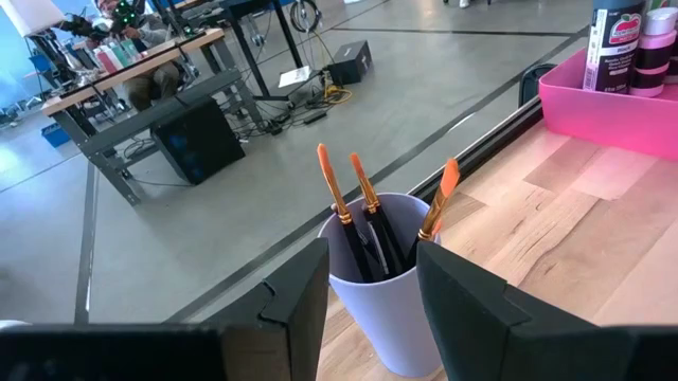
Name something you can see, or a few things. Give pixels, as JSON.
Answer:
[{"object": "lilac cup", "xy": [378, 277]}]

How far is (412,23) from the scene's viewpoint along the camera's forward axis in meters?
3.930

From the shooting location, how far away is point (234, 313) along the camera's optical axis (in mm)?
61

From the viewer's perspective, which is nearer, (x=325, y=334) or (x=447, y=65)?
(x=325, y=334)

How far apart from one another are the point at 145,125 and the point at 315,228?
147.9 cm

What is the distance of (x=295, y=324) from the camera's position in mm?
63

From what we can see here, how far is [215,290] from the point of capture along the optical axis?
161.9 centimetres

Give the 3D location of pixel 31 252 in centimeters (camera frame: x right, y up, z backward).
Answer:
(-223.9, -42.4, -244.7)

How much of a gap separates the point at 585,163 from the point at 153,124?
2491 mm

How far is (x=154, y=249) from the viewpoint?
2.026 m

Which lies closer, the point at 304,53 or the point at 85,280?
the point at 85,280

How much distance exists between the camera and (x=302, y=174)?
2177 millimetres

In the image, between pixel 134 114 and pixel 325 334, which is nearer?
pixel 325 334

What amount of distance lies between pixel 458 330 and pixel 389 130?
225.8cm

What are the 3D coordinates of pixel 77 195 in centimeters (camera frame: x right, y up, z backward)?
(-234.4, -1.4, -301.4)

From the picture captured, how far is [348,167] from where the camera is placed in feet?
6.810

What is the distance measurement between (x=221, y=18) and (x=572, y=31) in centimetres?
273.7

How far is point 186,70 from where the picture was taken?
270.2cm
